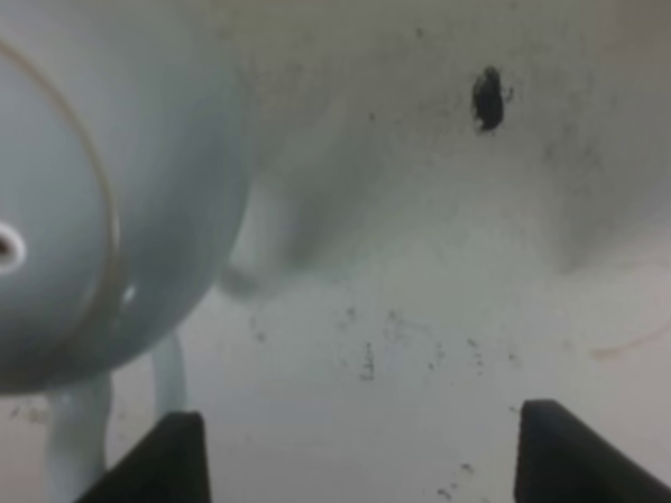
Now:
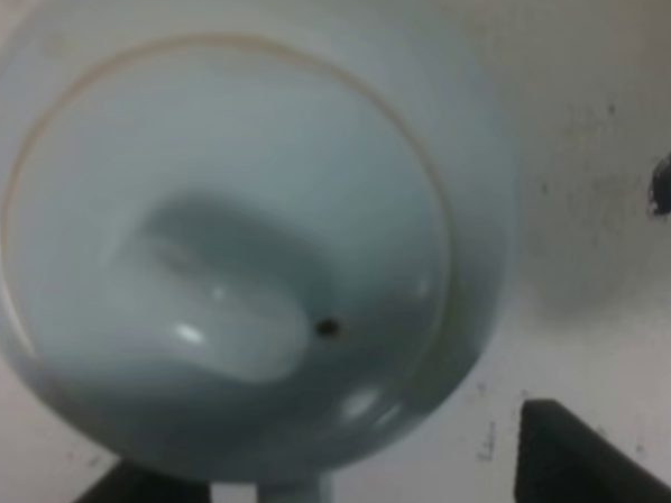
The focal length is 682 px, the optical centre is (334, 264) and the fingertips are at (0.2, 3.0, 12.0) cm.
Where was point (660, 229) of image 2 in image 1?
[490, 141]
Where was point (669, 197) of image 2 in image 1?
[492, 111]
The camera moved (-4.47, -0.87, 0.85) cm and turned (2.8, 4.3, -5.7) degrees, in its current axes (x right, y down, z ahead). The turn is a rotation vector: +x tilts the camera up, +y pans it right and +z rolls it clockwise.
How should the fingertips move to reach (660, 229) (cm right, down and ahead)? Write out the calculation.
Same point in image 1: (490, 141)
Lens distortion: small
Without the rotation = (490, 141) rotated by (-2.8, -4.3, 5.7) degrees = (446, 190)
Parallax in x = 446 − 660 = -214 px
Pixels from centre = 446 − 334 = 112 px
Depth = (focal length × move right − pixels from centre × move ahead) / parallax = (682 × (-4.47) − 112 × 0.85) / (-214) = (-3048.54 − 95.2) / (-214) = -3143.74 / (-214) = 14.7 cm
Right of the camera = (x − centre x) × depth / focal length = (660 − 334) × 14.7 / 682 = 7.0 cm
Down from the camera = (y − centre y) × depth / focal length = (229 − 264) × 14.7 / 682 = -0.8 cm
From the fingertips = (right, down, depth) − fingertips = (7.0, -0.8, 14.7) − (0.2, 3.0, 12.0) = (6.8, -3.8, 2.7) cm
Between the fingers? no
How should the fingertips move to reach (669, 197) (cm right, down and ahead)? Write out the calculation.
Same point in image 1: (492, 111)
Lens distortion: small
Without the rotation = (492, 111) rotated by (-2.8, -4.3, 5.7) degrees = (450, 161)
Parallax in x = 450 − 669 = -219 px
Pixels from centre = 450 − 334 = 116 px
Depth = (focal length × move right − pixels from centre × move ahead) / parallax = (682 × (-4.47) − 116 × 0.85) / (-219) = (-3048.54 − 98.6) / (-219) = -3147.14 / (-219) = 14.4 cm
Right of the camera = (x − centre x) × depth / focal length = (669 − 334) × 14.4 / 682 = 7.1 cm
Down from the camera = (y − centre y) × depth / focal length = (197 − 264) × 14.4 / 682 = -1.4 cm
From the fingertips = (right, down, depth) − fingertips = (7.1, -1.4, 14.4) − (0.2, 3.0, 12.0) = (6.9, -4.4, 2.4) cm
Between the fingers? no
